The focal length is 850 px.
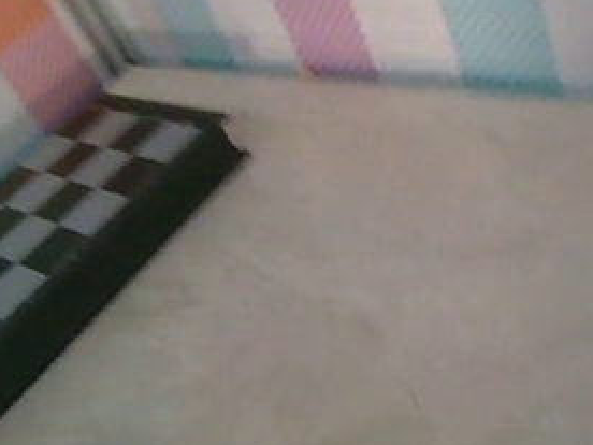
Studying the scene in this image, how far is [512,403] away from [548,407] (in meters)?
0.02

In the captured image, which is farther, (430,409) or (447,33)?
(447,33)

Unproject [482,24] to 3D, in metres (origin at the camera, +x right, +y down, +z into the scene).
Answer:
(0.142, -0.151, 0.626)

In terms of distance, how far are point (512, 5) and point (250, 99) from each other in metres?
0.26

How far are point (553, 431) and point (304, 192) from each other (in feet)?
0.93

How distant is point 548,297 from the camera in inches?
18.31

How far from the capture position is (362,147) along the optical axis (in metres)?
0.64

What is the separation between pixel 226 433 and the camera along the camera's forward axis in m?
0.49

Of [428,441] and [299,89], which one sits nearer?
[428,441]

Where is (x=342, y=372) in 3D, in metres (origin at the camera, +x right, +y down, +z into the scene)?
(0.028, 0.086, 0.490)

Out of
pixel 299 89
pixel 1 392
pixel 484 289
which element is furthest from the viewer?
pixel 299 89

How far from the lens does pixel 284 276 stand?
572 millimetres

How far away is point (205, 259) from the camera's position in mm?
619

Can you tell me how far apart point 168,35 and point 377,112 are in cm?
31.8

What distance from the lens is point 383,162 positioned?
61.9cm

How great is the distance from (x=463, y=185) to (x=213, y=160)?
0.679 ft

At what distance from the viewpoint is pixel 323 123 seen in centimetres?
68.8

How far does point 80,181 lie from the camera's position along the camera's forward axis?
68.5cm

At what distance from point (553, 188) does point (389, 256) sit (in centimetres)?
11.4

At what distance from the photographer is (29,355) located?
591mm

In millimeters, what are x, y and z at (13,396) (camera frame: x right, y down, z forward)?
(-182, 113, 587)

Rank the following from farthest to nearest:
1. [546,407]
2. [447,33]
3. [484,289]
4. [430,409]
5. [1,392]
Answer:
[447,33]
[1,392]
[484,289]
[430,409]
[546,407]

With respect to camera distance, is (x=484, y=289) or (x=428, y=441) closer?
(x=428, y=441)
